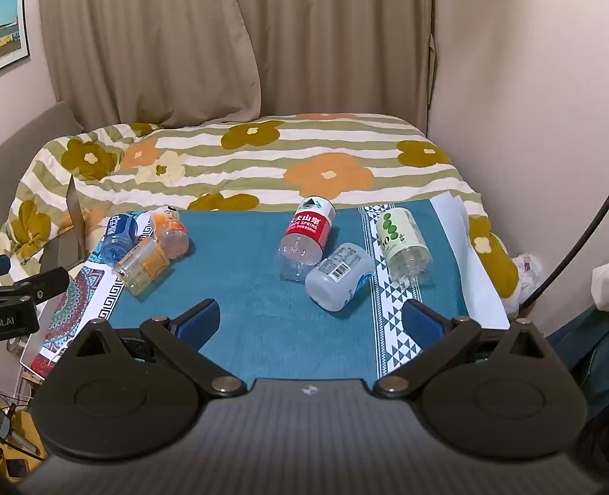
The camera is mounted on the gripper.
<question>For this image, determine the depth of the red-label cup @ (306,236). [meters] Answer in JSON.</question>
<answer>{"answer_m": 0.379}</answer>
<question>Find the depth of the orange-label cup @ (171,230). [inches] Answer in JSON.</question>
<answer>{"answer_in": 16.1}</answer>
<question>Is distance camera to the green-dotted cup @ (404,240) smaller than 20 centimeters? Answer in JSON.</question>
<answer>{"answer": false}</answer>
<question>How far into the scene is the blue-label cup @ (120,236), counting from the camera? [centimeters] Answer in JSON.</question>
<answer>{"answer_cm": 40.3}</answer>
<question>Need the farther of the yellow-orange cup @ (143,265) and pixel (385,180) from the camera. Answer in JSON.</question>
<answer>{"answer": "pixel (385,180)"}</answer>
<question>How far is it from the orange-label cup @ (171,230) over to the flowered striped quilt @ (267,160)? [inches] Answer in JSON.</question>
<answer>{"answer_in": 26.2}</answer>
